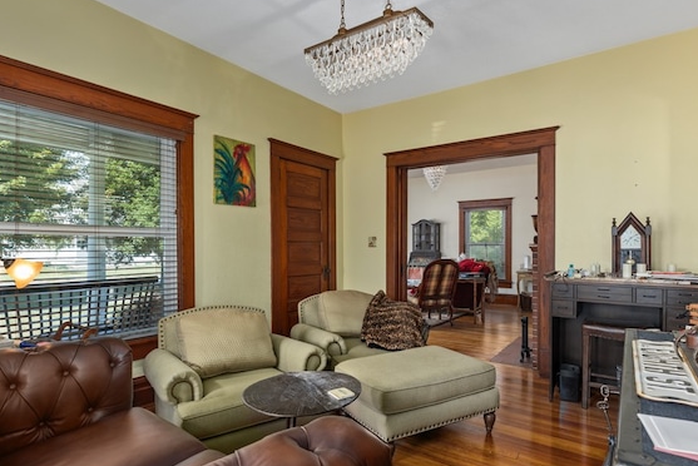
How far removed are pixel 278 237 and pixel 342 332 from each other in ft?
4.30

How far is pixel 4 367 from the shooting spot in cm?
176

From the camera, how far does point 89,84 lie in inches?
111

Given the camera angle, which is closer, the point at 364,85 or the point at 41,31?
the point at 41,31

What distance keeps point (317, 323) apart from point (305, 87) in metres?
2.54

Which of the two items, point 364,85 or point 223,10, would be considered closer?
point 223,10

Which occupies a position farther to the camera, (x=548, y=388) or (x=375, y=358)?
(x=548, y=388)

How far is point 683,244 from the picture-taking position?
324cm

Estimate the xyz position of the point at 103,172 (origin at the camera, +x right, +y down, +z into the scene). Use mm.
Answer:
(-1793, -441, 2944)

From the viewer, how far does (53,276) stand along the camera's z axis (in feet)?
8.72

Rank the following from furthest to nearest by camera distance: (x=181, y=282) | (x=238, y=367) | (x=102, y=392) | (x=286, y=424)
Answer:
(x=181, y=282) > (x=238, y=367) > (x=286, y=424) > (x=102, y=392)

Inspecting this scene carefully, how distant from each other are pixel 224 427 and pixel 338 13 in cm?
293

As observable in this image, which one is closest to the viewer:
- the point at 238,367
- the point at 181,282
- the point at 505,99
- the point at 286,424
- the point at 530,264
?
the point at 286,424

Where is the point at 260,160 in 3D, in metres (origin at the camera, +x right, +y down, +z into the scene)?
(-0.90, -0.73, 4.10)

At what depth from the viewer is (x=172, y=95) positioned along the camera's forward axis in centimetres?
336

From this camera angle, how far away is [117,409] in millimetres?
1984

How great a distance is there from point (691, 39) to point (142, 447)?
4.64 meters

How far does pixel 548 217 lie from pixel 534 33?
1635mm

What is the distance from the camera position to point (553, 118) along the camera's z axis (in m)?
3.85

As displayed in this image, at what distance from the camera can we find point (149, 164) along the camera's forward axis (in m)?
3.23

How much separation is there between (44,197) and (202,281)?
1.31 metres

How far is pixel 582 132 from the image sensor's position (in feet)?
12.2

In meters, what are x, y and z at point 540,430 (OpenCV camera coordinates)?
(1.33, 1.37, 2.72)
